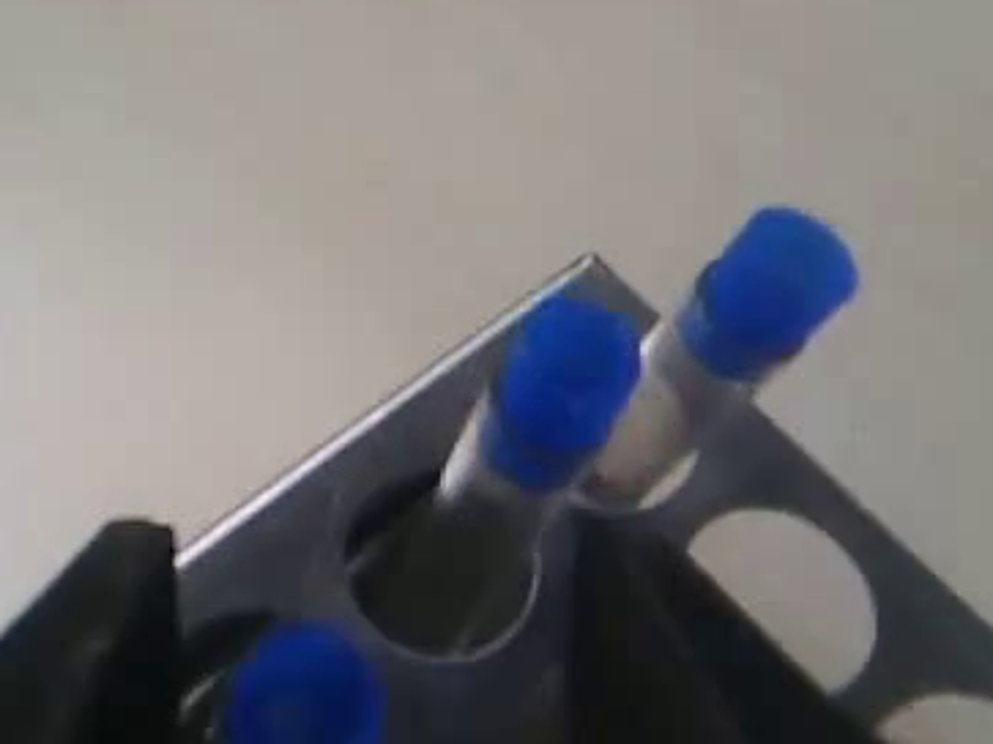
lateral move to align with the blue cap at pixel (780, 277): 39 mm to the right
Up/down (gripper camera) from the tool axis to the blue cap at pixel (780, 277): up
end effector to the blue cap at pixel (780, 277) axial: 19 mm
